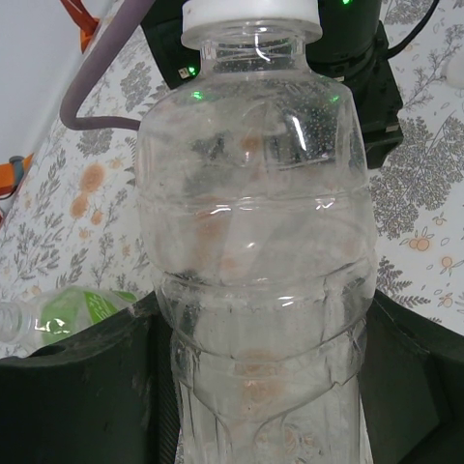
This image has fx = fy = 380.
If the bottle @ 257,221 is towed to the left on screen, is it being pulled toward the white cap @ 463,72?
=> No.
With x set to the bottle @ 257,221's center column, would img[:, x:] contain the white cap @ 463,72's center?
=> Yes.
